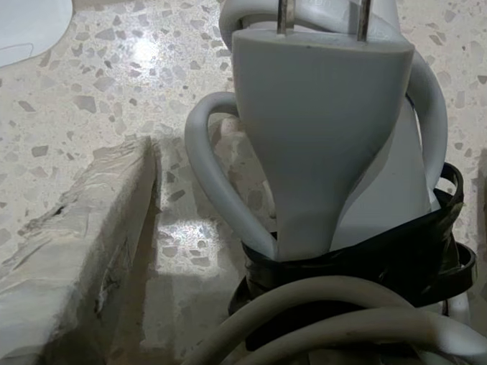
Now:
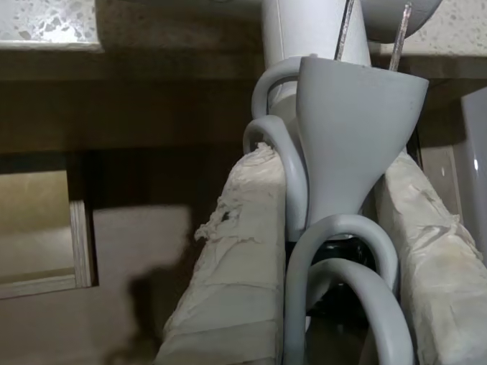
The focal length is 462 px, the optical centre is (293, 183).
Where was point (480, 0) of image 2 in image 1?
out of view
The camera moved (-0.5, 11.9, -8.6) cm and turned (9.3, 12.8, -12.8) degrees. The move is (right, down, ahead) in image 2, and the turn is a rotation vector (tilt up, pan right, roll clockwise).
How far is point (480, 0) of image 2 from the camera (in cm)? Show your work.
In image 1: out of view, so can't triangulate
Depth ≈ 19.3 cm
